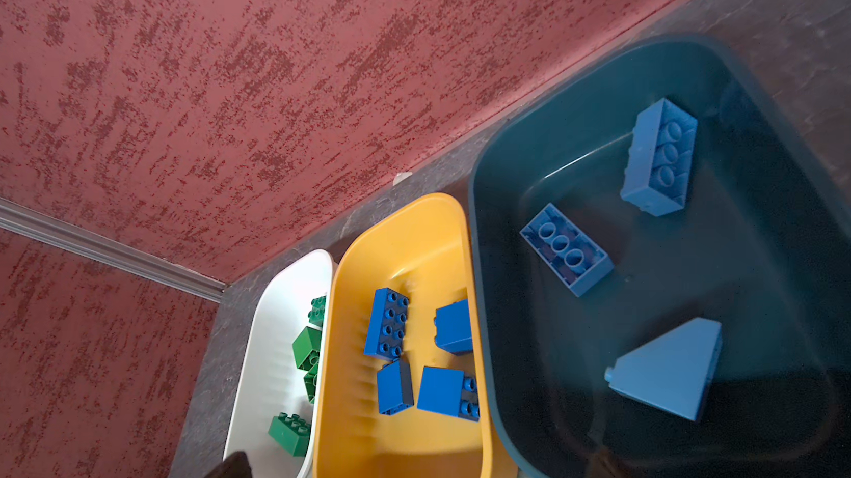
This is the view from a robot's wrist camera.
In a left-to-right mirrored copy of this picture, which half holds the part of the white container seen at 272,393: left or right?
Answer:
right
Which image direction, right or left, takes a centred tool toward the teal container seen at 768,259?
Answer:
right
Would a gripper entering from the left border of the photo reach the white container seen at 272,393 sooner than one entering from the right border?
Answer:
yes
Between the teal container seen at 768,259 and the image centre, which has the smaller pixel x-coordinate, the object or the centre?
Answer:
the centre
